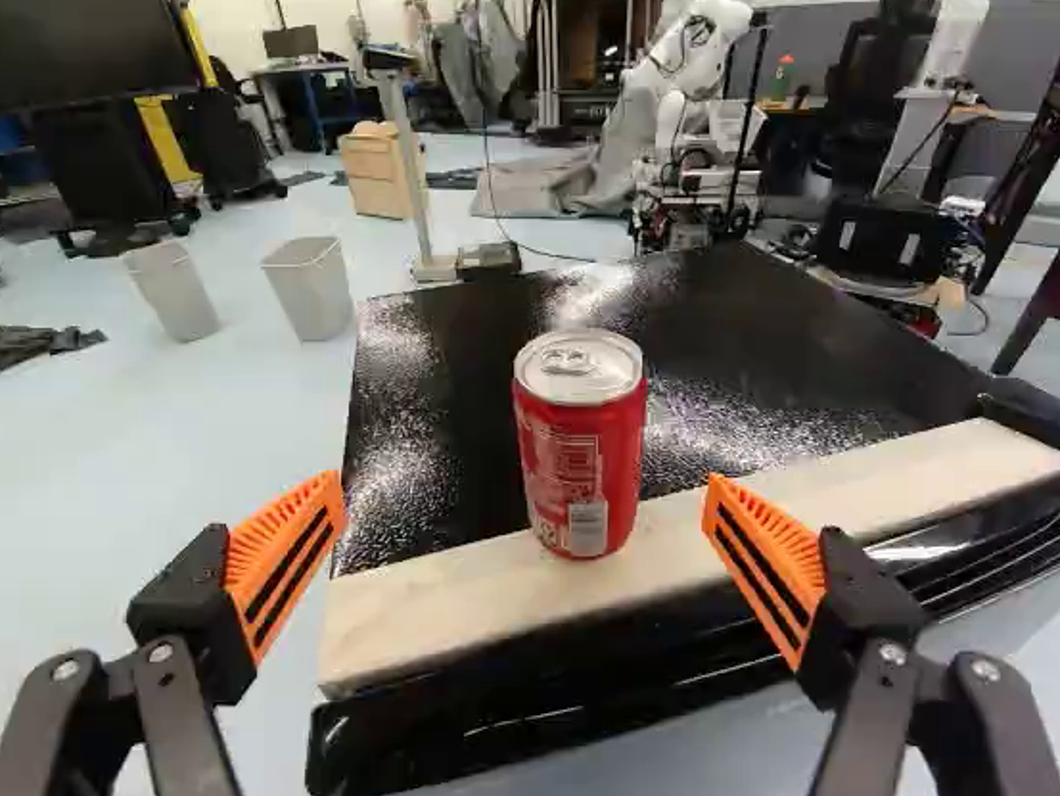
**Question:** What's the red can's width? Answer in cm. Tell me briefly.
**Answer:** Roughly 5.1 cm.

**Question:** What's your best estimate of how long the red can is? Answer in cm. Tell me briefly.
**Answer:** close to 11.0 cm

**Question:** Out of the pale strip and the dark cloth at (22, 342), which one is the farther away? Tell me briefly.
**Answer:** My answer is the dark cloth.

